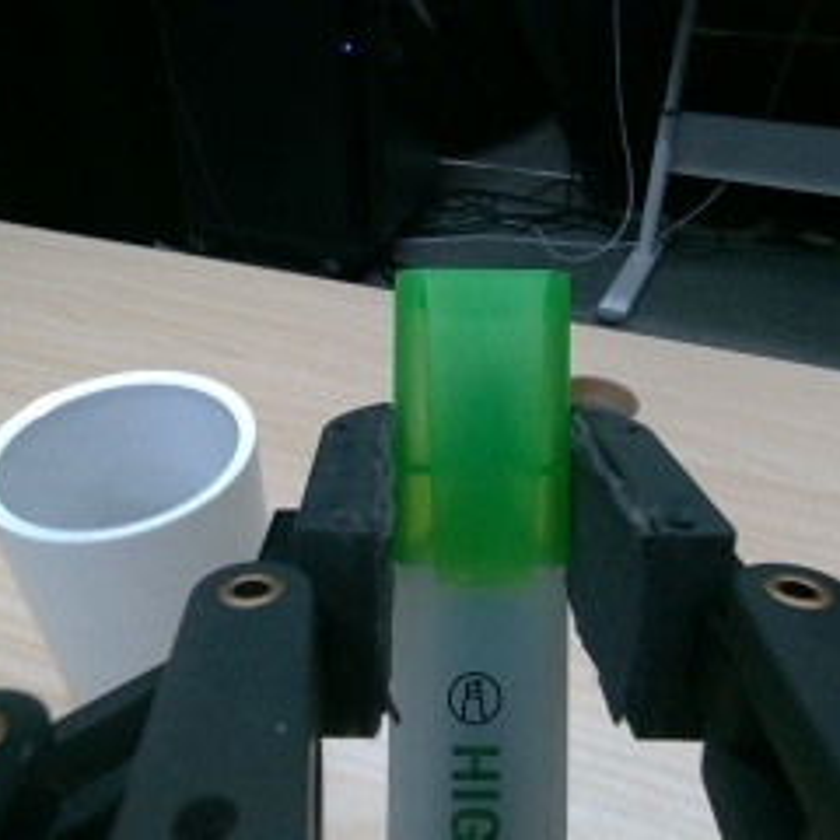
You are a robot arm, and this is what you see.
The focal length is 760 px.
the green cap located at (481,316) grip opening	2 cm
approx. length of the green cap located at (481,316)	4 cm
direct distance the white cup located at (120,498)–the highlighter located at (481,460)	24 cm
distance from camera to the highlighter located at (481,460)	9 cm
